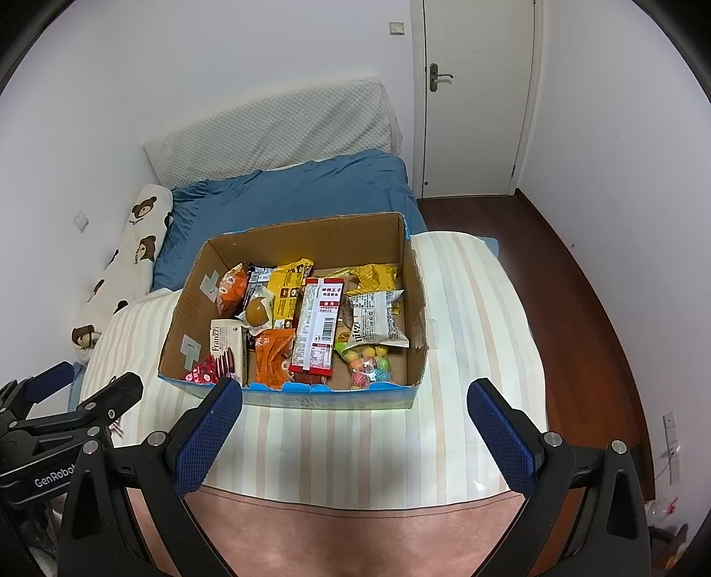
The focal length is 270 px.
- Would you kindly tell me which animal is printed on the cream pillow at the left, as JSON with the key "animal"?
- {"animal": "bear"}
- How far is the point at (x=229, y=344) from the striped blanket at (x=480, y=320)? No need to be exact.
- 399 millimeters
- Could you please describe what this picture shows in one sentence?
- A robot gripper's two jaws are in front of an open cardboard box of packaged snacks resting on a bed in a room with white walls and a dark wooden floor.
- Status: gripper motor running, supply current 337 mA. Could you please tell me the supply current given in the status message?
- The supply current is 337 mA.
- Tell me the distance between the camera and the long red-and-white packet at (x=317, y=326). No need to be exact.
- 398 millimeters
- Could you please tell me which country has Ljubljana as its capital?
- Ljubljana is the capital of Slovenia.
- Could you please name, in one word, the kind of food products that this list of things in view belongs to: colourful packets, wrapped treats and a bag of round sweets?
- Snacks
